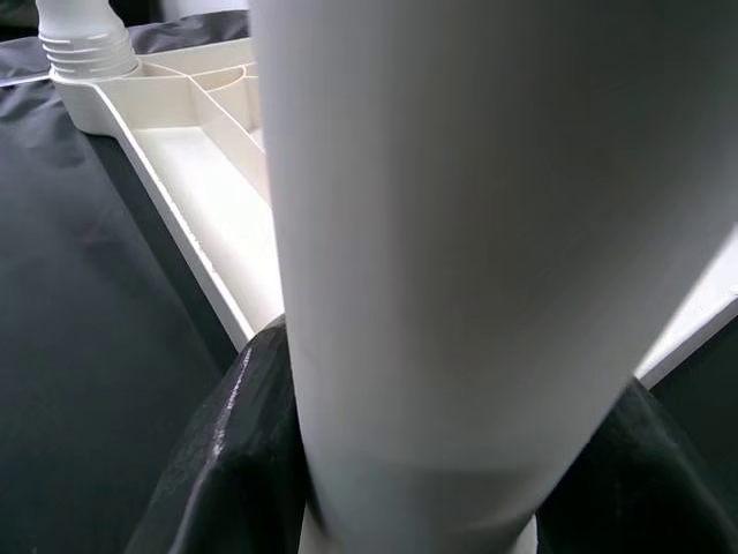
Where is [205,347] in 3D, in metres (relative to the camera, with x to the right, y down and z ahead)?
(-0.082, 0.039, 0.235)

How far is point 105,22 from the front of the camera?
35.7cm

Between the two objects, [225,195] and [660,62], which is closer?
[660,62]

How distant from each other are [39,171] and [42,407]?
230 millimetres

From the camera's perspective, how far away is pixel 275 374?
66 mm

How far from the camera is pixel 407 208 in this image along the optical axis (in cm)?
4.8

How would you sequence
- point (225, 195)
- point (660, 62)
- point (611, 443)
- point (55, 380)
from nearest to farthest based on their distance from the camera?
1. point (660, 62)
2. point (611, 443)
3. point (55, 380)
4. point (225, 195)

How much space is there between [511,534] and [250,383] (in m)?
0.041

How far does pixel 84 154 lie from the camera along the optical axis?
1.255 feet

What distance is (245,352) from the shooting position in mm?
72

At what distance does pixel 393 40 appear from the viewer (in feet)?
0.135

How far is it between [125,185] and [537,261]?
0.366m

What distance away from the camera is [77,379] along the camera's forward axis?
0.218m

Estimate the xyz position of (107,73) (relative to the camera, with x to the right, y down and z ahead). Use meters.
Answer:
(-0.206, -0.156, 0.367)

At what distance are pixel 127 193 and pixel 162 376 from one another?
6.98 inches

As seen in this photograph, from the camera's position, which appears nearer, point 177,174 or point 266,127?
point 266,127

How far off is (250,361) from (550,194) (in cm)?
4.7

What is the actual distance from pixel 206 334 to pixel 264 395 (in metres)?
0.193

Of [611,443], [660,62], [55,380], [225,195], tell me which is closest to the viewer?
[660,62]

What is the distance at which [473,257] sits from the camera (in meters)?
0.049

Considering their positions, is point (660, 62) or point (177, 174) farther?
point (177, 174)

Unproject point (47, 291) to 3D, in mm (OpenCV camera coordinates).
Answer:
(-179, 12, 260)

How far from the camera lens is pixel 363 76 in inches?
1.71
